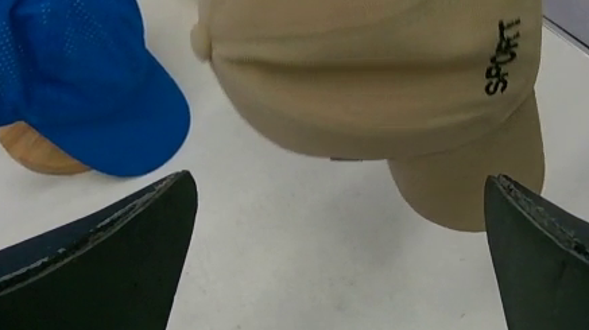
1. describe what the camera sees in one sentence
Two dark gripper fingers reach over a white surface toward a tan cap with dark lettering, with a blue cap at the left partly covering a round brown object.
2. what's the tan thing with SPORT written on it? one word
Cap
3. How far would the fingers have to move in a straight line to touch the blue cap at (46, 42) in m? No need to be exact. Answer in a sentence.
The gap from the gripper tips to the blue cap at (46, 42) is around 0.39 m.
4. Is the tool tip left of the tan cap at (378, 8)?
yes
